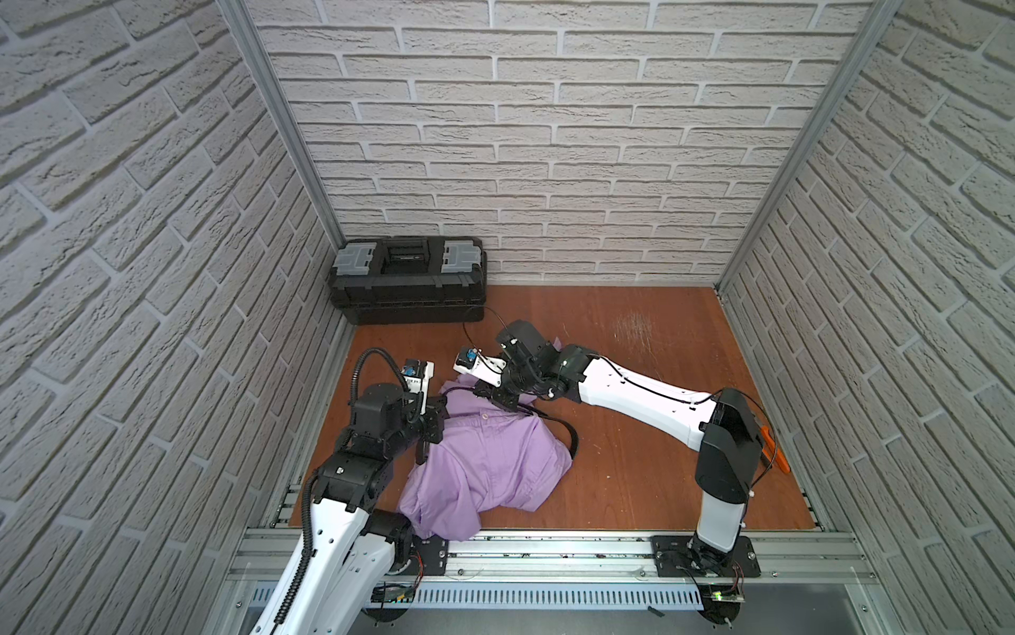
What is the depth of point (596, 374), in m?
0.57
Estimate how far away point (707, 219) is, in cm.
109.5
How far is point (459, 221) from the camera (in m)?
1.10
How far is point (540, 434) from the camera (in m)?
0.80
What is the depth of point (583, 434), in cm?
90.9
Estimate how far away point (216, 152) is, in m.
0.68
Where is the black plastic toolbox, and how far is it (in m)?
(374, 280), 0.995 m
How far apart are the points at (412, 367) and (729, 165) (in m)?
0.91
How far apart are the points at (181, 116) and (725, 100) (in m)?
1.03
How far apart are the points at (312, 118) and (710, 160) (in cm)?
95.7
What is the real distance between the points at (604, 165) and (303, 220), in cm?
77.4
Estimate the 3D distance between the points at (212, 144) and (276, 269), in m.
0.27
